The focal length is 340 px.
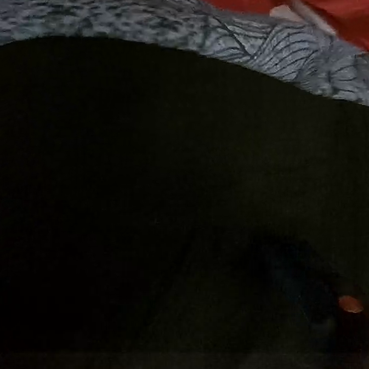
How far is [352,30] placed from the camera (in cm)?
23.2

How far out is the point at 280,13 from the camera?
220 millimetres

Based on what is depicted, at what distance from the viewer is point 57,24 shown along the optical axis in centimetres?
7.0

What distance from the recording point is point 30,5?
67 mm
